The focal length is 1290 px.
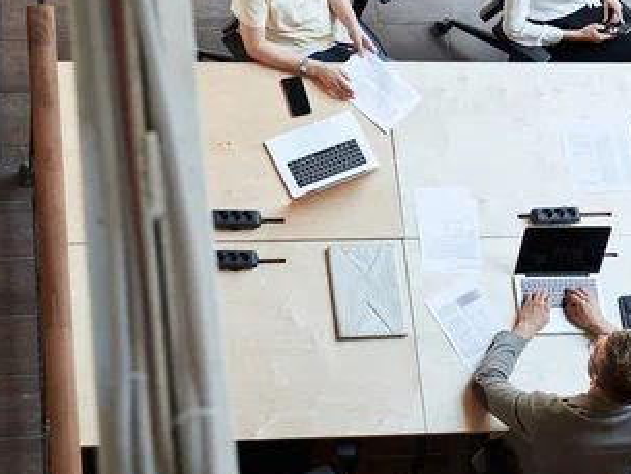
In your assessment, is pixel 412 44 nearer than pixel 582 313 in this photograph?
No

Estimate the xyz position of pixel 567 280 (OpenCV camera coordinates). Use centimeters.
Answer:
(76, 13, 394)

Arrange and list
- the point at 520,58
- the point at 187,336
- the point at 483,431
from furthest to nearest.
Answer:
the point at 520,58
the point at 483,431
the point at 187,336

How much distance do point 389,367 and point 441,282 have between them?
0.32 meters

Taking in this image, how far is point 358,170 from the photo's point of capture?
3.98 metres

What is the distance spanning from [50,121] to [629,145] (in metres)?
1.94

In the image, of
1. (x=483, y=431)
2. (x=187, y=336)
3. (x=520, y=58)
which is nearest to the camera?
(x=187, y=336)

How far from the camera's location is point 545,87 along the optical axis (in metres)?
4.26

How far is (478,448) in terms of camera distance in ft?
14.8

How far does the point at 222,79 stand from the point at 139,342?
128 inches

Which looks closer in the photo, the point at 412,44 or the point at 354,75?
the point at 354,75

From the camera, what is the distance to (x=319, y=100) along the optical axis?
4.09 m

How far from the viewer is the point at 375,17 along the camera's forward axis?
521 cm

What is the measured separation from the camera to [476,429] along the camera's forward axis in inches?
147

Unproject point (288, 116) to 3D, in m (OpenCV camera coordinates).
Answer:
(-0.08, -0.38, 4.04)

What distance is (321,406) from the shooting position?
368 centimetres

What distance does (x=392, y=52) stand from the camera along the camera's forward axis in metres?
5.14

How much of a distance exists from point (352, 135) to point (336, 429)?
0.94 m

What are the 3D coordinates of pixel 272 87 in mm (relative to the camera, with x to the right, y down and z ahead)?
(-138, -472, 4076)

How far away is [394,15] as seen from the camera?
17.2 feet

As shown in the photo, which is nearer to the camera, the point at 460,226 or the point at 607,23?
the point at 460,226

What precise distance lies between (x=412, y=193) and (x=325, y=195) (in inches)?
10.8

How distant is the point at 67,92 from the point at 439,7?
6.26ft
